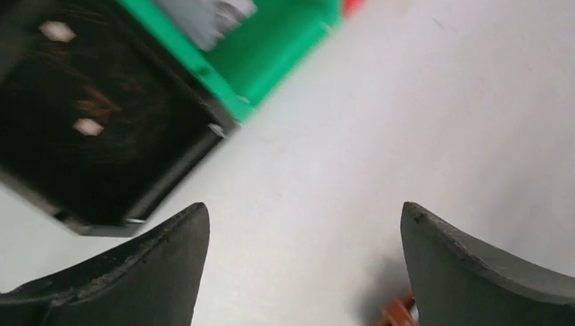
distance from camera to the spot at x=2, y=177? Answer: About 22.0 cm.
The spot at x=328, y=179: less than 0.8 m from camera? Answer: yes
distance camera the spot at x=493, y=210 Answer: Somewhere near 48.6 cm.
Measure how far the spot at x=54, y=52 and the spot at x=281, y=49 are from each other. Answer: Approximately 15.5 cm.
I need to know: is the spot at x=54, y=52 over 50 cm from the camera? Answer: no
